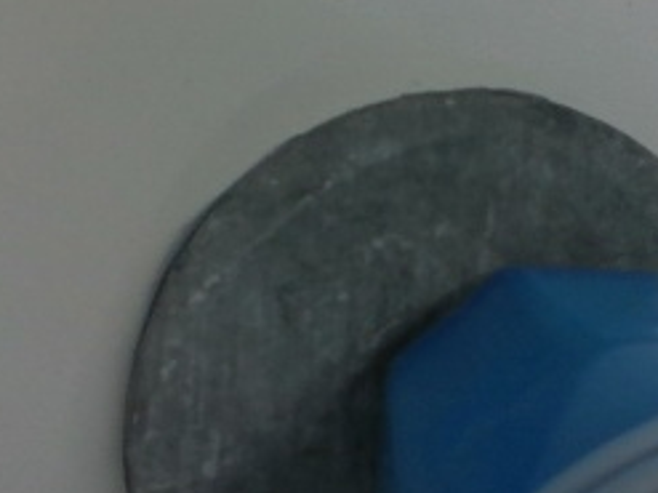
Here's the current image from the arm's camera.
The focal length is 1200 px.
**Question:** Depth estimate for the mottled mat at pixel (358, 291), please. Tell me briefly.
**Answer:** The range from the camera to the mottled mat at pixel (358, 291) is 15.5cm.

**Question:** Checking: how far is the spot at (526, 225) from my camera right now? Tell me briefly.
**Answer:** The spot at (526, 225) lies at roughly 15.5cm from the camera.

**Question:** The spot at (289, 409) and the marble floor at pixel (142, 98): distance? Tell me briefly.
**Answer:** The camera can't see the marble floor from here.

